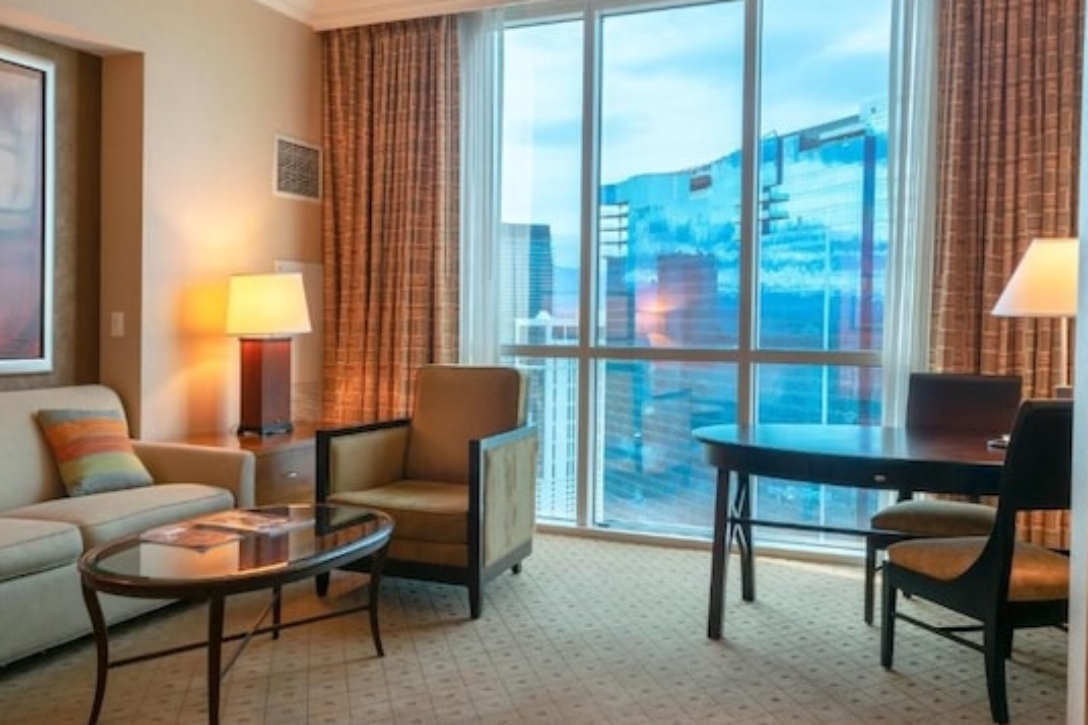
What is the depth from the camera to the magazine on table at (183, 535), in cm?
288.9
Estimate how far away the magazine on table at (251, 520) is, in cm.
311.3
